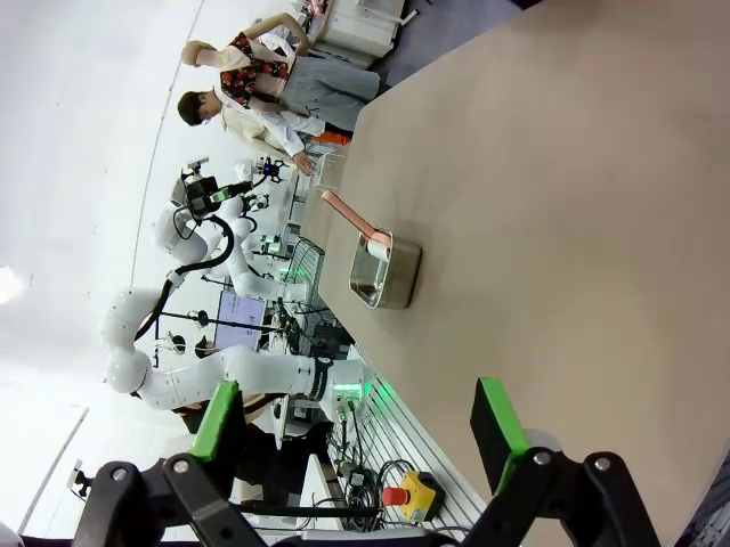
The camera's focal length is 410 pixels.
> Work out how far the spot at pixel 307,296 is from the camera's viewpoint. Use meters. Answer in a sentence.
The spot at pixel 307,296 has a depth from the camera of 2.257 meters.
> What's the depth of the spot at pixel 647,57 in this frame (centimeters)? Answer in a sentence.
The spot at pixel 647,57 is at a depth of 27.1 centimeters.
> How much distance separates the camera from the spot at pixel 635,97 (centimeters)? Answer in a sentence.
The spot at pixel 635,97 sits 28.9 centimeters from the camera.
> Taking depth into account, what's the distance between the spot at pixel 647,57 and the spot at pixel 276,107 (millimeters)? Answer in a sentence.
The Euclidean distance from the spot at pixel 647,57 to the spot at pixel 276,107 measures 2216 millimeters.
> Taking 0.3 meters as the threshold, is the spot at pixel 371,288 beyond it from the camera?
yes
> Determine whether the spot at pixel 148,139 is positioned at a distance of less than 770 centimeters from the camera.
yes
